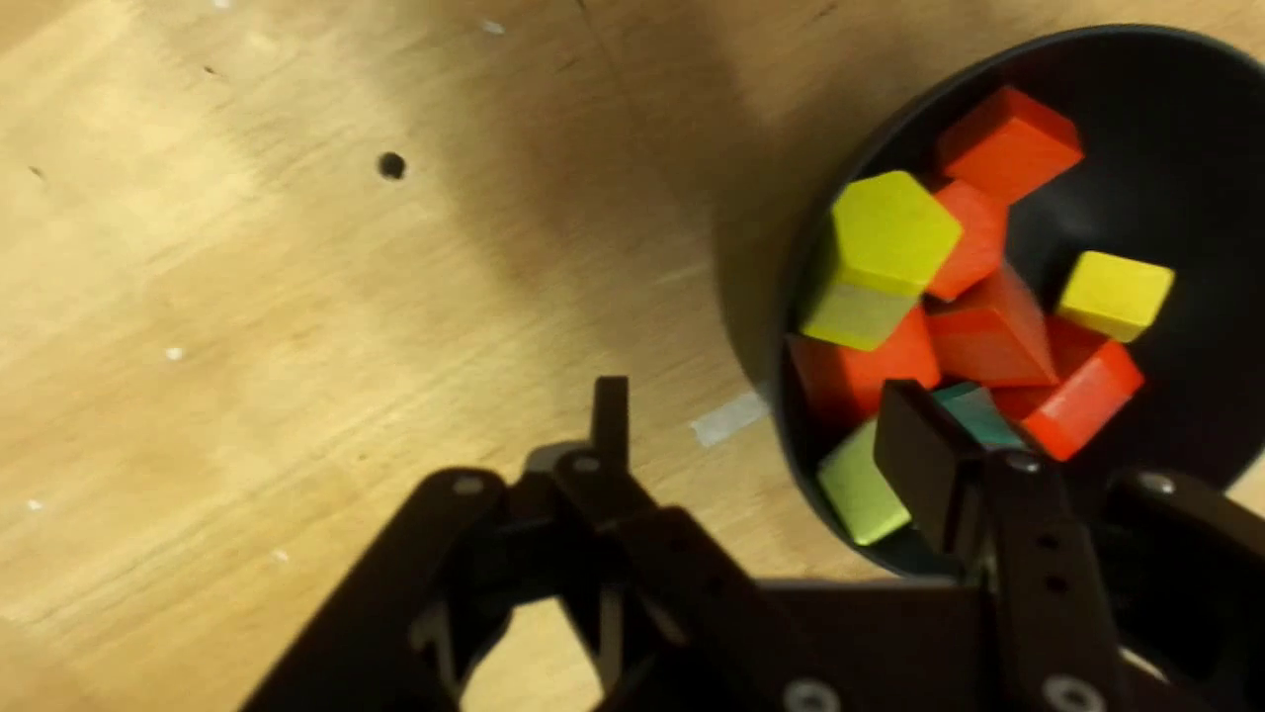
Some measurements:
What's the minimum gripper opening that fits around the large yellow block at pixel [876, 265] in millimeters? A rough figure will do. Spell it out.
twenty-nine millimetres
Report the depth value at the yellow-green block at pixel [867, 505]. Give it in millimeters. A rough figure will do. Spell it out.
two hundred thirty-three millimetres
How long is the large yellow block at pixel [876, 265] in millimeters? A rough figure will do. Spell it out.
fifty-two millimetres
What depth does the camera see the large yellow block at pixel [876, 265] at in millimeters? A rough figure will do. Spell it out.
one hundred ninety-seven millimetres
